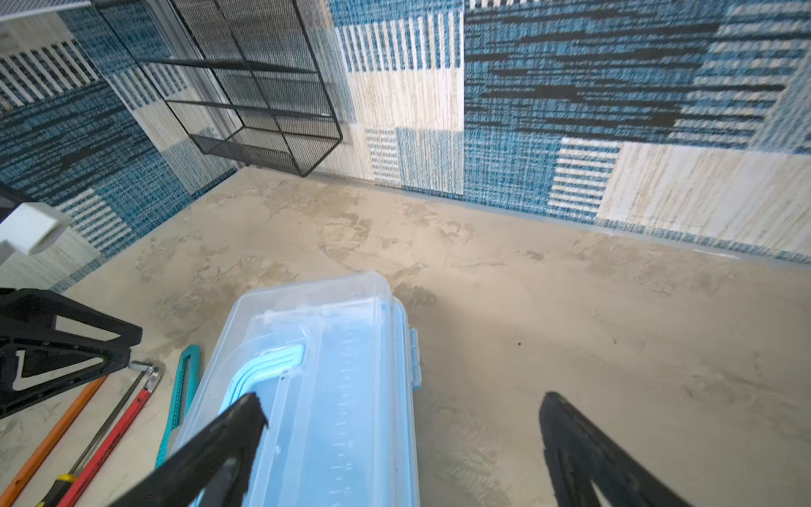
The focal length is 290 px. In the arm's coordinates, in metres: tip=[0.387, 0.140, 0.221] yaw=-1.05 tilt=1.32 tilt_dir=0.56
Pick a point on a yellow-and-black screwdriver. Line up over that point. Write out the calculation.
Yellow-and-black screwdriver: pixel (66, 479)
Spot straight below the gripper: below the image
Gap right in the image ≈ -0.372 m
Gap up in the image ≈ 0.039 m
Image right, in the arm's axes = (cos(yaw), sin(yaw)) = (cos(-1.05), sin(-1.05)) = (0.498, -0.867)
Image up, in the arm's axes = (-sin(yaw), cos(yaw)) = (0.867, 0.498)
Move = gap right × image right + gap up × image up = -0.372 × (0.498, -0.867) + 0.039 × (0.867, 0.498) = (-0.151, 0.342) m
New position = tip + move = (0.387, 0.140) + (-0.151, 0.342) = (0.236, 0.482) m
Distance to move = √((-0.151)² + 0.342²) = 0.374 m
Lined up to begin with (within 0.02 m)? 0.374 ≥ 0.02, so no
